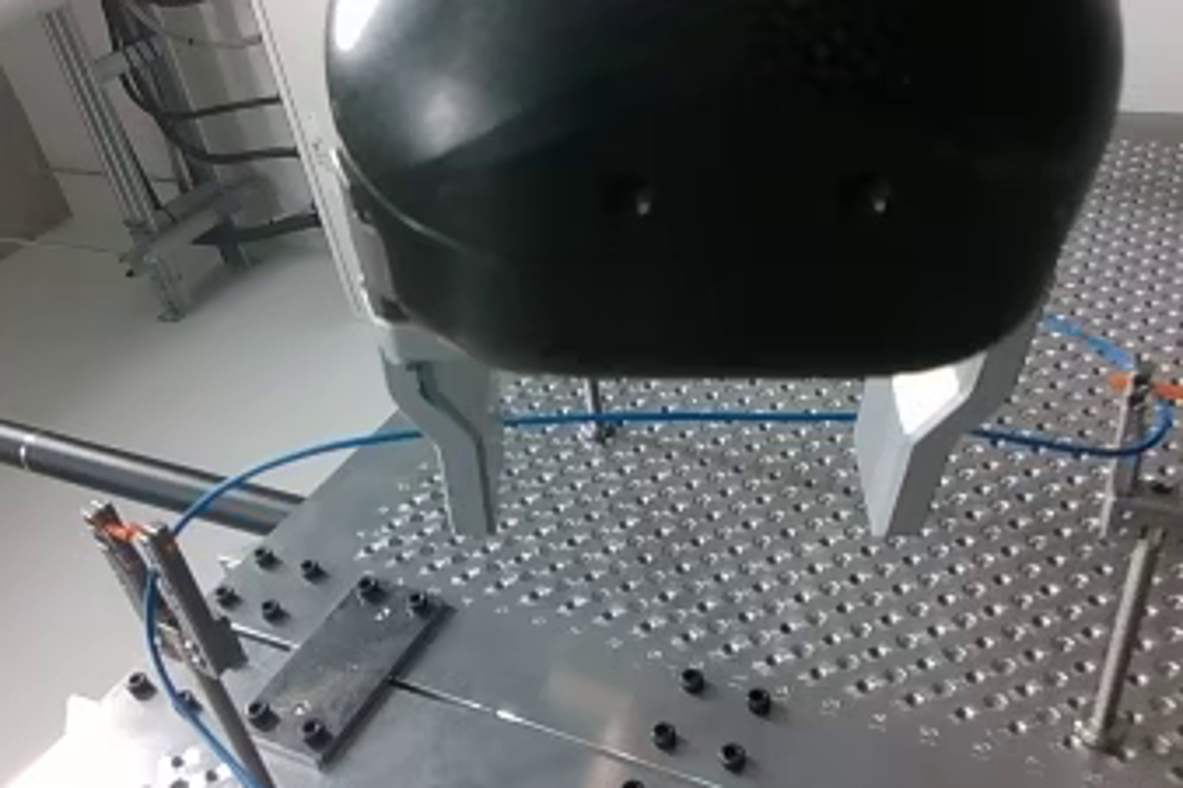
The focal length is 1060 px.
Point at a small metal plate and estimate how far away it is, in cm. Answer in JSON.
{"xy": [327, 688], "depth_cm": 47.9}
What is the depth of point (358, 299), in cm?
218.6
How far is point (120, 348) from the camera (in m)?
2.241
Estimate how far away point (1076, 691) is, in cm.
43.3
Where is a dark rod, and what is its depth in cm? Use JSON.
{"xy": [134, 478], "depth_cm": 68.7}
